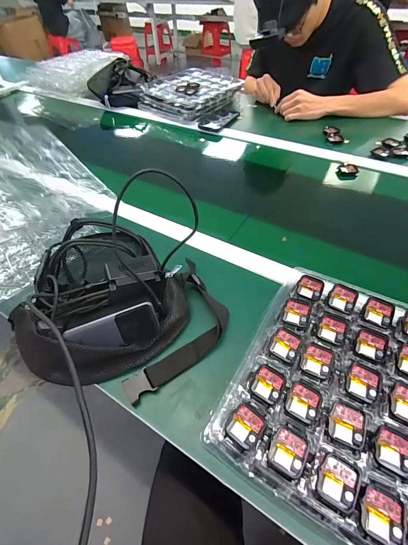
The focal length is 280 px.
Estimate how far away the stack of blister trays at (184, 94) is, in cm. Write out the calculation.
Edges: (140, 88), (234, 95)
Real span ≈ 34.7 cm
Span in pixels = sqrt((234 - 140)^2 + (95 - 88)^2) = 94 px
Depth = focal length * real span / span in pixels = 280 * 34.7 / 94 = 103.4 cm
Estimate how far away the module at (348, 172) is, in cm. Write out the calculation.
Edges: (335, 171), (359, 171)
Real span ≈ 6.0 cm
Span in pixels = 359 - 335 = 24 px
Depth = focal length * real span / span in pixels = 280 * 6.0 / 24 = 70.0 cm
